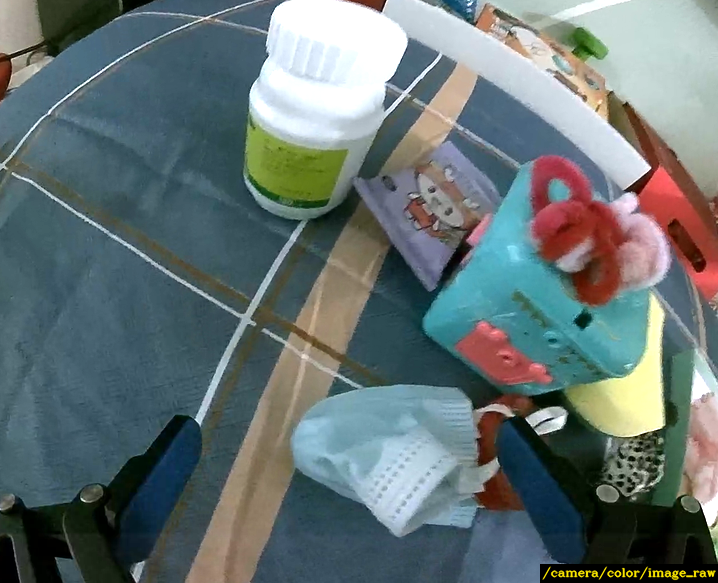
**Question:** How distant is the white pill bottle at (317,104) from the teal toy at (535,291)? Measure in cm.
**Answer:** ~9.7 centimeters

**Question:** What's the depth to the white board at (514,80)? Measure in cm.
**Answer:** ~34.0 centimeters

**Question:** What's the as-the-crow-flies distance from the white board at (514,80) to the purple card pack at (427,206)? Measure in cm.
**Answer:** ~32.0 centimeters

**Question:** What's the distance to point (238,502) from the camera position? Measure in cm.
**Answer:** ~11.4 centimeters

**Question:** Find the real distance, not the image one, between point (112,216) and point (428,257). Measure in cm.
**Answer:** ~16.0 centimeters

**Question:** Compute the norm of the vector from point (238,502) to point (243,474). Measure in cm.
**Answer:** ~1.2 centimeters

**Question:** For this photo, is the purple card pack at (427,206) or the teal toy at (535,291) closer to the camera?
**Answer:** The teal toy

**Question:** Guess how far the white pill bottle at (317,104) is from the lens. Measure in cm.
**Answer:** ~11.3 centimeters

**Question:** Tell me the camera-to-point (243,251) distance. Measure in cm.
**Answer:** ~15.9 centimeters

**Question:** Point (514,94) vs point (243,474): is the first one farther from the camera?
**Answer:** Yes

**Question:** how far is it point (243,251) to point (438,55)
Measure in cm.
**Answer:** ~31.4 centimeters

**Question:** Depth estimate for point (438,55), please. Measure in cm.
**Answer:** ~31.0 centimeters

